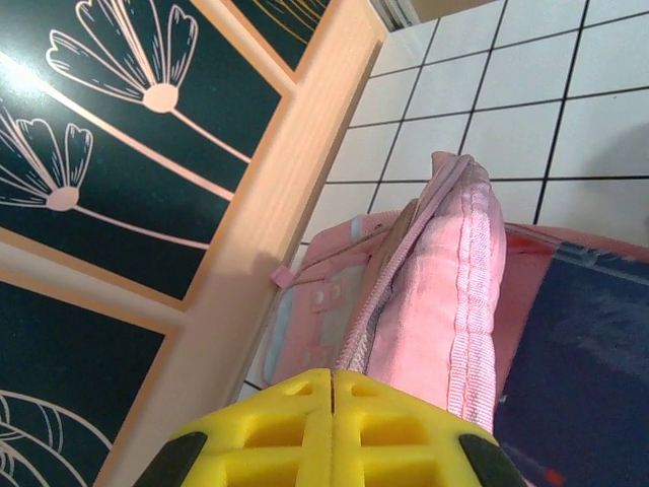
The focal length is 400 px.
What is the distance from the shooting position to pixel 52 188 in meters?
0.378

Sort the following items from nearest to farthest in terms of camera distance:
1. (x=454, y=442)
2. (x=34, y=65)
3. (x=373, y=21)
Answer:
(x=454, y=442) < (x=34, y=65) < (x=373, y=21)

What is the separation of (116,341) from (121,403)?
0.072 m

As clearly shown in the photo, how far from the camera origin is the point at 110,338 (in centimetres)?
42.9

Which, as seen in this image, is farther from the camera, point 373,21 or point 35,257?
point 373,21

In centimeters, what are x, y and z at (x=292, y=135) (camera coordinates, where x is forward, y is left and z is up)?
(57.9, 4.4, 15.9)

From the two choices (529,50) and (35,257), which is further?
(529,50)

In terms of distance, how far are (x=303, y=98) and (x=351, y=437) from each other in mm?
580

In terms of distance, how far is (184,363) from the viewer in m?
0.491

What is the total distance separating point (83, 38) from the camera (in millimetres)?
384

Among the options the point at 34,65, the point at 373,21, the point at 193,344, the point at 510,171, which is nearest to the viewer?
the point at 34,65

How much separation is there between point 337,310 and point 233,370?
191mm

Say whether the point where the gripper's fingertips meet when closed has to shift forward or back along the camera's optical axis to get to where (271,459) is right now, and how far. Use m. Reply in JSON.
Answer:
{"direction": "back", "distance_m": 0.035}

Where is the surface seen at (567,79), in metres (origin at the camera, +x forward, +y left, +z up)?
(0.433, -0.267, 0.181)

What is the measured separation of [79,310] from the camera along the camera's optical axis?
40.5cm

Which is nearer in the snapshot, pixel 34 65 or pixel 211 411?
pixel 34 65

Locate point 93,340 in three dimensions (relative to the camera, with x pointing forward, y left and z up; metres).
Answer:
(0.418, 0.240, -0.099)

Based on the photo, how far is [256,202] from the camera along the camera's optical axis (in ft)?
1.790

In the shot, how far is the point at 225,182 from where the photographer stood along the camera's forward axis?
51.1 cm

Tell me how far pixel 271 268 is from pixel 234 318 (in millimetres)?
86

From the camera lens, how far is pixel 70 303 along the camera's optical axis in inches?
15.69

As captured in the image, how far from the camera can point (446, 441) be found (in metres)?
0.062

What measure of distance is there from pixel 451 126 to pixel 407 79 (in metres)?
0.138

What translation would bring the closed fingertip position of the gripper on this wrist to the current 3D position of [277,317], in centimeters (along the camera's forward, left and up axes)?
(41.9, 5.9, -5.7)

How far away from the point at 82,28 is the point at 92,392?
366 millimetres

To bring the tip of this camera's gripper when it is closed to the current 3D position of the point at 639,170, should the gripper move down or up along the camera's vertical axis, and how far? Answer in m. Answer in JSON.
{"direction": "up", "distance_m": 0.100}

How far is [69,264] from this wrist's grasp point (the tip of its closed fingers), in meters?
0.393
